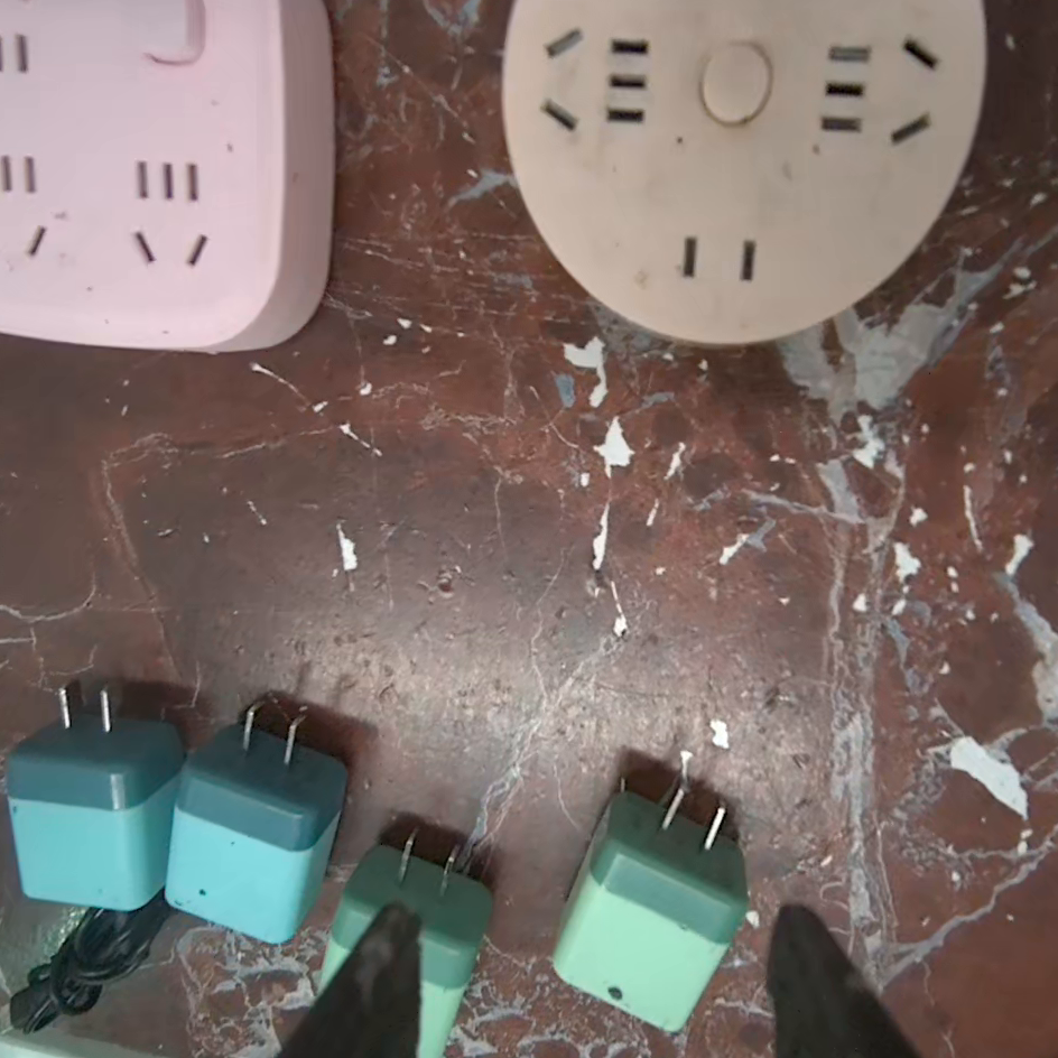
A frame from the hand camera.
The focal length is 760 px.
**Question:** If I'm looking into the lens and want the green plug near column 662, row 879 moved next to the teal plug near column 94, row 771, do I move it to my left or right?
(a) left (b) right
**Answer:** b

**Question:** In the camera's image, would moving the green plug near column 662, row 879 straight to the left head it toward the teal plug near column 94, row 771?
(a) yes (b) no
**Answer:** a

